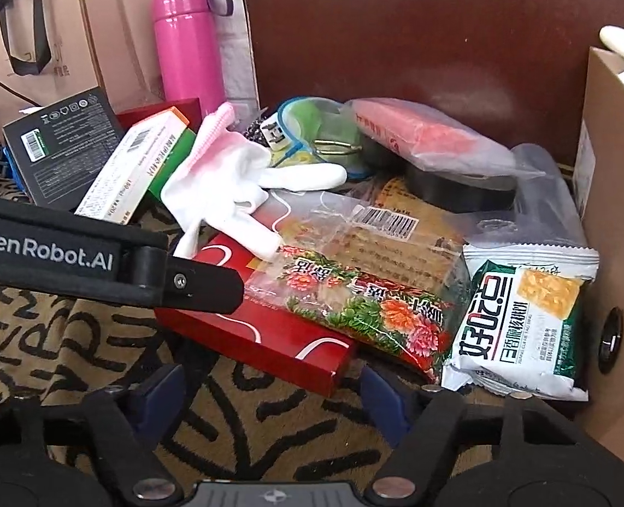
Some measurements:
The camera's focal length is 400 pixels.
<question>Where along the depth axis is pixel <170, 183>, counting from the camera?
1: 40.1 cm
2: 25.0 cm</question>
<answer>2</answer>
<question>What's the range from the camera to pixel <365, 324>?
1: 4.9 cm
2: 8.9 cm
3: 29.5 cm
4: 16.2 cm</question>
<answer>4</answer>
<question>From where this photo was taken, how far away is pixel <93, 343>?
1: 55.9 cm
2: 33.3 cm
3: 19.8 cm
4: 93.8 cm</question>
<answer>3</answer>
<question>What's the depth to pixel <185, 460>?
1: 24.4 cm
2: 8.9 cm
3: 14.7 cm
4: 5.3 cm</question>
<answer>3</answer>
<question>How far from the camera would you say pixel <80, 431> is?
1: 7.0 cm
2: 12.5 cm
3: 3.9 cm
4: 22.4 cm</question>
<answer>1</answer>
